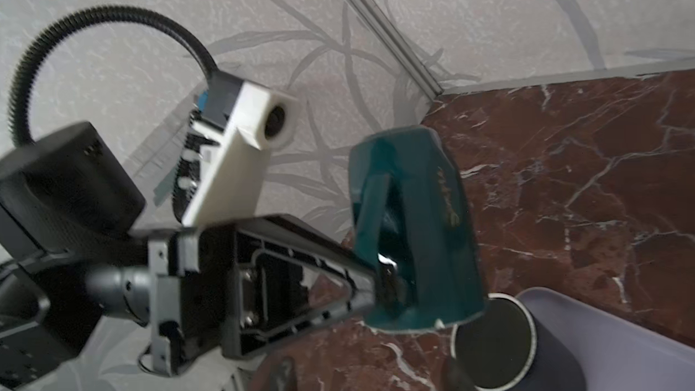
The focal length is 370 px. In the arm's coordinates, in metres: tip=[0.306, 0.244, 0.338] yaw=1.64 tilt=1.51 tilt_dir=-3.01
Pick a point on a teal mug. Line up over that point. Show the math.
Teal mug: at (411, 225)
Where the gripper would land: below the picture
Gap right in the picture ≈ -0.005 m
Gap up in the picture ≈ 0.088 m
Picture right, in the arm's axes = (cos(yaw), sin(yaw)) = (cos(1.64), sin(1.64)) = (-0.069, 0.998)
Picture up, in the arm's axes = (-sin(yaw), cos(yaw)) = (-0.998, -0.069)
Move = gap right × picture right + gap up × picture up = -0.005 × (-0.069, 0.998) + 0.088 × (-0.998, -0.069) = (-0.087, -0.011) m
Goal = tip + move = (0.306, 0.244) + (-0.087, -0.011) = (0.219, 0.233) m
Length of the move = √((-0.087)² + (-0.011)²) = 0.088 m
Already lined up (within 0.02 m)? 0.088 ≥ 0.02, so no
